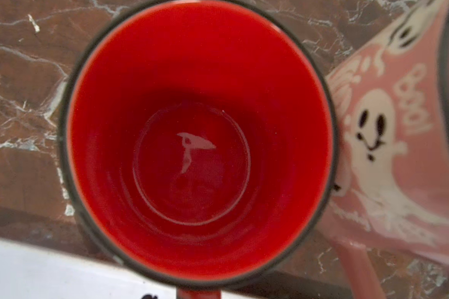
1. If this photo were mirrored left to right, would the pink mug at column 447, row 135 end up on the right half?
no
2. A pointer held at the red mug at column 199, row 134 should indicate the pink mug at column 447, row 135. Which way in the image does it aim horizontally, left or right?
right
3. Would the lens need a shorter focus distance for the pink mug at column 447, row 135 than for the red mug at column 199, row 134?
yes
